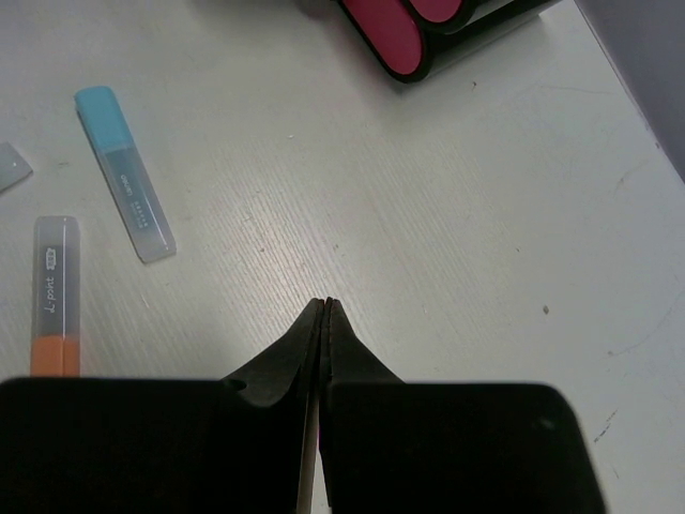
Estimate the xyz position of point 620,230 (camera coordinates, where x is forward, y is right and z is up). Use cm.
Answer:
(38.7, 25.9, 3.0)

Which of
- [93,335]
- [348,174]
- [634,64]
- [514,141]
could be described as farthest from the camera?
[634,64]

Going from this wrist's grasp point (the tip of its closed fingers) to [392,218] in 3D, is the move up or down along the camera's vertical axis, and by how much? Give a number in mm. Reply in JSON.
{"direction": "up", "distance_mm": 51}

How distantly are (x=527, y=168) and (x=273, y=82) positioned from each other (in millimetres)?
229

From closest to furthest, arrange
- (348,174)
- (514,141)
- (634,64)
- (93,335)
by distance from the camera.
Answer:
1. (93,335)
2. (348,174)
3. (514,141)
4. (634,64)

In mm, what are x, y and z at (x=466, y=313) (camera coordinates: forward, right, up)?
(328, 97, -39)

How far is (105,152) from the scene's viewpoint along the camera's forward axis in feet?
0.861

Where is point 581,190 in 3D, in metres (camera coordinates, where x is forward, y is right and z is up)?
(0.384, 0.220, 0.068)

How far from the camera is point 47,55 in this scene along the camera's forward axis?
0.915 feet

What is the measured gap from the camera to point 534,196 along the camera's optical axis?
1.205ft

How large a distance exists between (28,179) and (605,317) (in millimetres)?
453

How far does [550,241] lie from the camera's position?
0.363m

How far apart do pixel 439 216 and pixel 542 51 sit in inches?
8.41

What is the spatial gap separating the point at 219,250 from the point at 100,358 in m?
0.099

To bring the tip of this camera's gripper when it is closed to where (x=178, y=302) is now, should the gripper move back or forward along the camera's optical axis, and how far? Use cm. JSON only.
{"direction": "forward", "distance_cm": 12.3}

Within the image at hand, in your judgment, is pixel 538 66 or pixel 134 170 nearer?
pixel 134 170

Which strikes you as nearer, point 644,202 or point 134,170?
point 134,170

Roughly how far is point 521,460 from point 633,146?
0.489m

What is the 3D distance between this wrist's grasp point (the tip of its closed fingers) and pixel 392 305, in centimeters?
16.9

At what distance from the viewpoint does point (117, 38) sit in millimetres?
294

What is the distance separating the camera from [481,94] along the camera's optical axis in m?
0.372

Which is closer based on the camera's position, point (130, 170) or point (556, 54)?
point (130, 170)

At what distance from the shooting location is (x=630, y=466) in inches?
13.55

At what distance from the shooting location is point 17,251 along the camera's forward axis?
0.253 metres

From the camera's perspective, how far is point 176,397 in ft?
0.108

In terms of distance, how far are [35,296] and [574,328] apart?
395 mm

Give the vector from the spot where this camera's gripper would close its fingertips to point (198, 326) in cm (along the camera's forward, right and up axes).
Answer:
(12.4, -8.8, -2.4)
